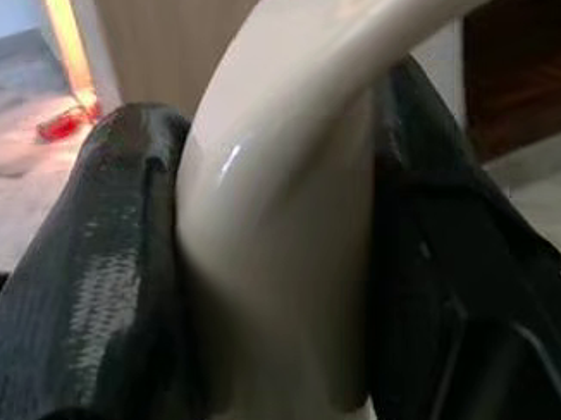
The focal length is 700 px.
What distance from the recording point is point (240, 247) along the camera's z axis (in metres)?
0.064

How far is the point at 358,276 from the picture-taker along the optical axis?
0.069 m

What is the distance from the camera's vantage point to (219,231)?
0.064m

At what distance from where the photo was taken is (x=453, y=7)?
0.083m

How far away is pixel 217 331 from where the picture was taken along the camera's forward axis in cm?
7.0

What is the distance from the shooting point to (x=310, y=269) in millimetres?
65

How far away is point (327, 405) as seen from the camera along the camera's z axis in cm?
7.8
